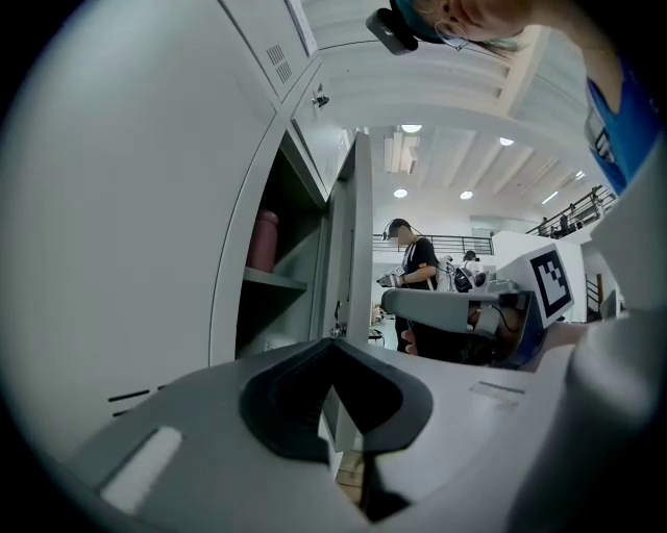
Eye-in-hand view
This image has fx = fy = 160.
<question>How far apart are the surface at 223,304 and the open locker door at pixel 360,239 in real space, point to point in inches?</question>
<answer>5.9 in</answer>
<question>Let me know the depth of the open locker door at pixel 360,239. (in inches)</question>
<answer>6.6 in</answer>
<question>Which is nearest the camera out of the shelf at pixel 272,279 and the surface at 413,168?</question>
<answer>the shelf at pixel 272,279</answer>
